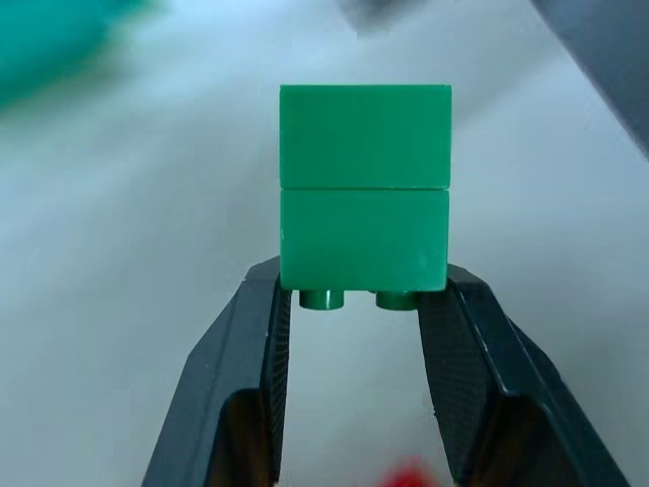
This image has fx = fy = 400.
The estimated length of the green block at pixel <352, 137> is 3 cm.
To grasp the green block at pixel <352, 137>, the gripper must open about 2 cm.
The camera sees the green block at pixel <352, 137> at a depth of 8 cm.
